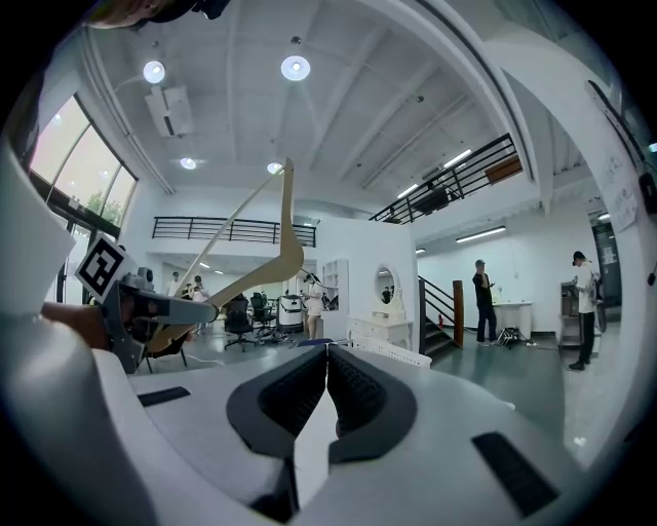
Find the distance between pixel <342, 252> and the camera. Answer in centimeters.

365.8 centimeters

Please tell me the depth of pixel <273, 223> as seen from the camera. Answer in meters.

5.042 meters

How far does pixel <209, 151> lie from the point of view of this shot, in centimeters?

394.5 centimeters

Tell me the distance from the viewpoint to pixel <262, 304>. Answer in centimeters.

418.8 centimeters

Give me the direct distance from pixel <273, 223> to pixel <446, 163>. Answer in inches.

277.7 inches

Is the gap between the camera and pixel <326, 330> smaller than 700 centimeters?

Yes

